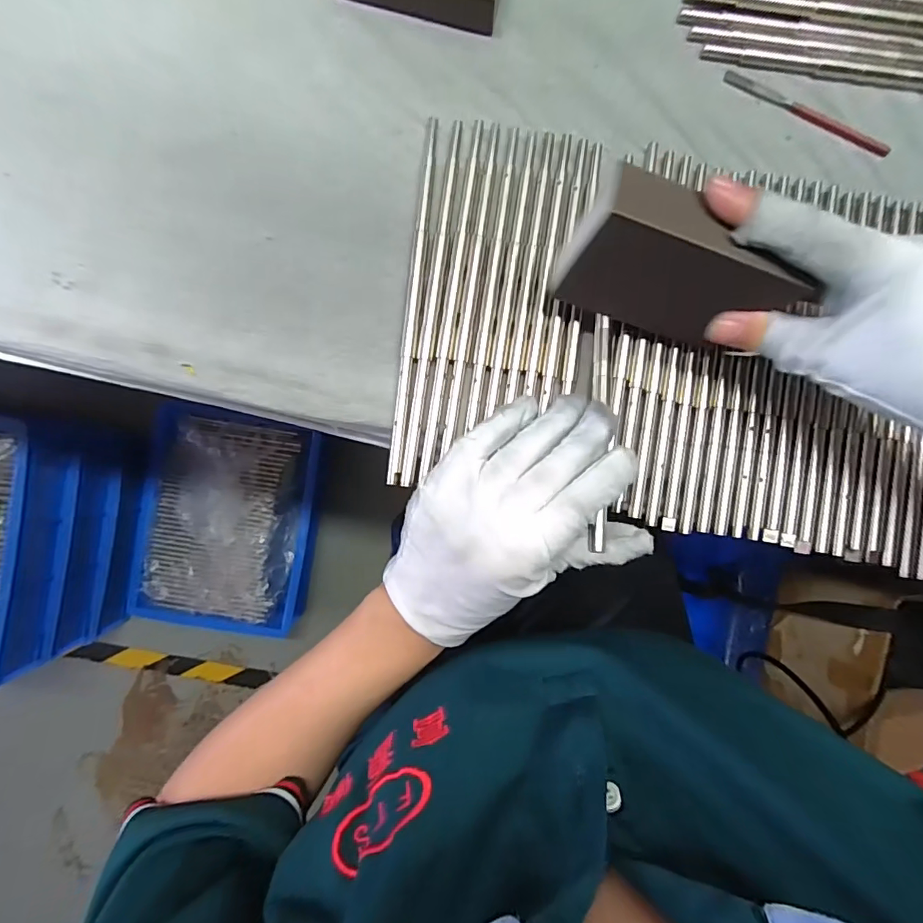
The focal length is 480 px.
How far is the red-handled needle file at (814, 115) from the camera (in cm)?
29.2
